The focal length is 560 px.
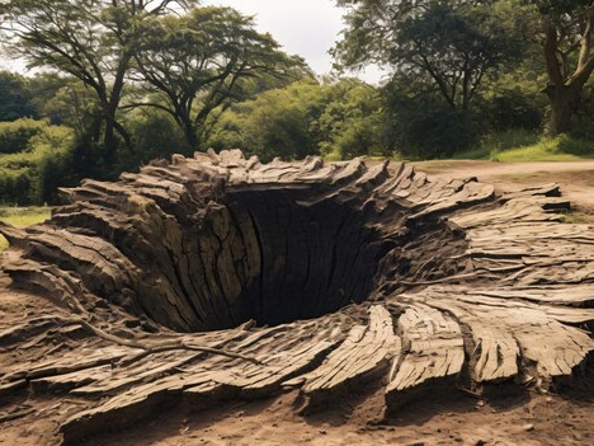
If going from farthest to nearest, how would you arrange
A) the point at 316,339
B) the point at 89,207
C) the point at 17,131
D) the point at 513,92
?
1. the point at 17,131
2. the point at 513,92
3. the point at 89,207
4. the point at 316,339

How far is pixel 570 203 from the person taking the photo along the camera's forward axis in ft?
21.1

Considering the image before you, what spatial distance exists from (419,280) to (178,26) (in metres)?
18.5

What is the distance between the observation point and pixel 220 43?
2171 centimetres

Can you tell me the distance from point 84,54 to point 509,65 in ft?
48.7

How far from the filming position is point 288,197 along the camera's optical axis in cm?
668

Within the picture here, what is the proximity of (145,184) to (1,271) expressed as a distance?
2056 mm

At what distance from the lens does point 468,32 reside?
16.2m

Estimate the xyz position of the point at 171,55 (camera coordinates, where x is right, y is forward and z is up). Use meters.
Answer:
(-4.77, 21.15, 6.39)

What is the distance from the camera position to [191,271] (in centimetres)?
603

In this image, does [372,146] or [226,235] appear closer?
[226,235]

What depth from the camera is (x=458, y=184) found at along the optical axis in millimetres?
6654

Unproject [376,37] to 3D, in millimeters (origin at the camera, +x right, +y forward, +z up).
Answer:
(2512, 18096, 5906)

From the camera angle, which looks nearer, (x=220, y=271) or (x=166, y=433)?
(x=166, y=433)

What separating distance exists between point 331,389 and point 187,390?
0.75 metres

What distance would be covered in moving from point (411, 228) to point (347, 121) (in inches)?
632

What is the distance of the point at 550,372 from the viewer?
9.44 ft

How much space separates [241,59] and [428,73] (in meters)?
7.89

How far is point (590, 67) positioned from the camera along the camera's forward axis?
13.7 metres

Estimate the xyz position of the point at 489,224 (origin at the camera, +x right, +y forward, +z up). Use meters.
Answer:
(1.82, 5.46, -0.01)

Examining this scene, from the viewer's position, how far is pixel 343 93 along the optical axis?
2513 centimetres

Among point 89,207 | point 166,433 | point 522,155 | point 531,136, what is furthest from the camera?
point 531,136

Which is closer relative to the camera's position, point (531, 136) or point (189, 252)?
point (189, 252)
